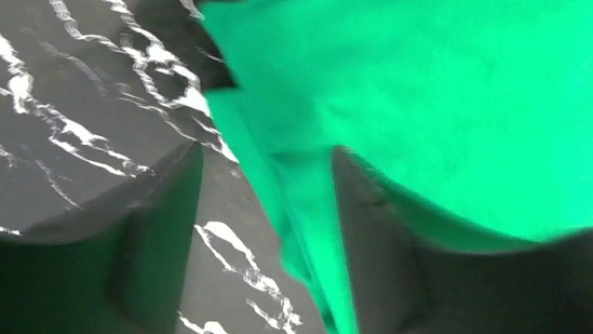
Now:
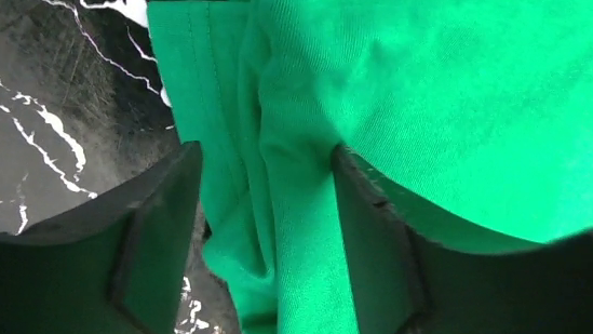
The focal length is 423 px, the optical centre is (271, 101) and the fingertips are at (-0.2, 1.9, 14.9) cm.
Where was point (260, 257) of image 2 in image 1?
[305, 265]
